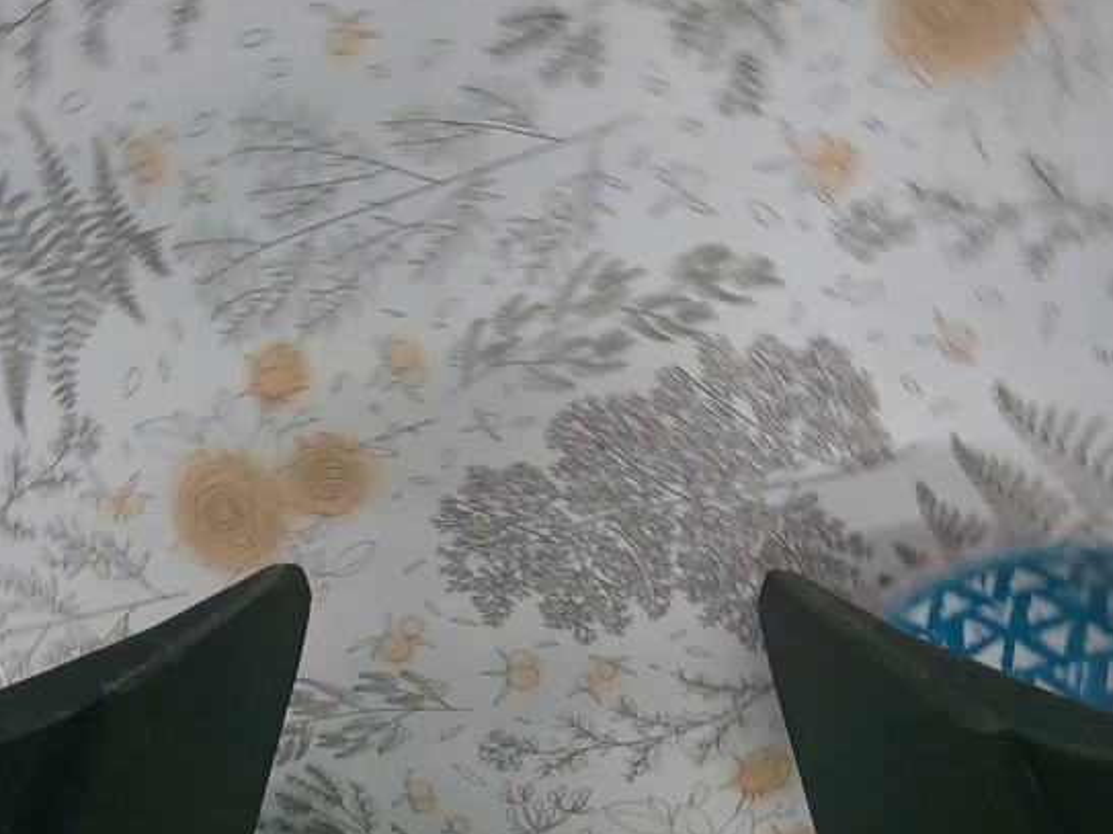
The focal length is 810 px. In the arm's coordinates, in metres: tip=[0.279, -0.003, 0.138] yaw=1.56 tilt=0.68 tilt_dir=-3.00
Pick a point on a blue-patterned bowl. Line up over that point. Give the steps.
Blue-patterned bowl: pixel (1099, 626)
Spot straight below the gripper: (582, 468)
Offset right in the image ≈ 0.151 m
Offset up in the image ≈ -0.035 m
Image right, in the arm's axes = (cos(yaw), sin(yaw)) = (cos(1.56), sin(1.56)) = (0.011, 1.000)
Image up, in the arm's axes = (-sin(yaw), cos(yaw)) = (-1.000, 0.011)
Move = offset right · image right + offset up · image up = 0.151 · (0.011, 1.000) + (-0.035) · (-1.000, 0.011) = (0.037, 0.151) m
New position = tip + move = (0.279, -0.003) + (0.037, 0.151) = (0.316, 0.148) m
Distance to move = √(0.037² + 0.151²) = 0.155 m
Lined up already (within 0.02 m)? 0.155 ≥ 0.02, so no
